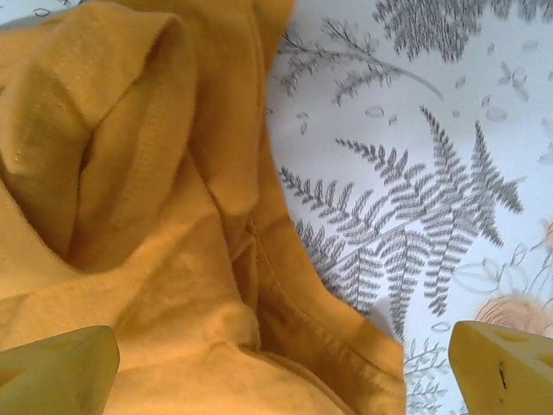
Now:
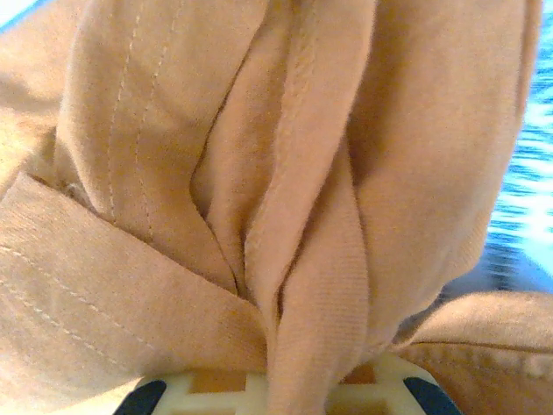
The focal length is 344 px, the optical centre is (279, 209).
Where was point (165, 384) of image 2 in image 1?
on the gripper
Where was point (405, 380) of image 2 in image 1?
on the gripper
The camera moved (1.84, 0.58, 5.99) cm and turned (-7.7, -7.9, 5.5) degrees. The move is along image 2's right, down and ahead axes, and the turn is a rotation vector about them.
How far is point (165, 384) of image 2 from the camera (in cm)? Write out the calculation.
In image 1: it moves with the camera, so can't triangulate
Depth by eye: about 6.2 cm
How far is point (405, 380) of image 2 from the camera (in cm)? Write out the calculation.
In image 1: it moves with the camera, so can't triangulate
Depth by eye: about 6.2 cm
